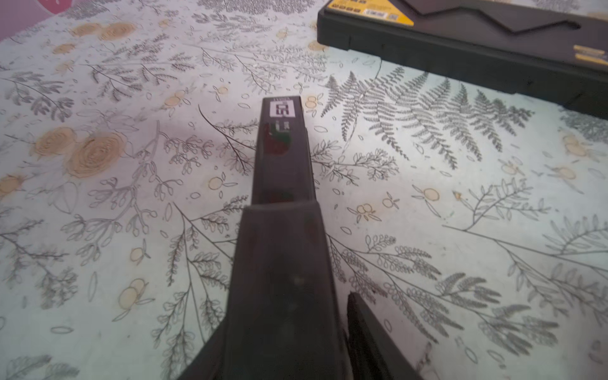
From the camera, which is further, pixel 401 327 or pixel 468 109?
pixel 468 109

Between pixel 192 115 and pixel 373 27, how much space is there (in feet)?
0.555

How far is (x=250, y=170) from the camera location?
0.468ft

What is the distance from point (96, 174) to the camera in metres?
0.145

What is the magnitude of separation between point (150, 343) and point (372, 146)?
0.523 ft

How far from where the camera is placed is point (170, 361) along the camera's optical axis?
0.306 ft

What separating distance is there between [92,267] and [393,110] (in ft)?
0.703

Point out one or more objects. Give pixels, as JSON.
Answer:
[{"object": "long black stapler", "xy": [283, 157]}]

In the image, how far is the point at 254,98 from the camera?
0.179 metres

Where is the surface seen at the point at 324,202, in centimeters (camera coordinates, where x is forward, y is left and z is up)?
(12.9, -1.4, -1.0)

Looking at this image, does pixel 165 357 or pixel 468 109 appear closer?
pixel 165 357

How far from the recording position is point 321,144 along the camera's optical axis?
152 millimetres

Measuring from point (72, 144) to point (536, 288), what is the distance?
0.300 m

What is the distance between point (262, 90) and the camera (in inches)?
7.25

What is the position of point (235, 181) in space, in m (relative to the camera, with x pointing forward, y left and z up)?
(0.139, 0.042, 0.002)

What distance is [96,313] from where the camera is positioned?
4.08 inches

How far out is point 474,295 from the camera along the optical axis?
102 mm
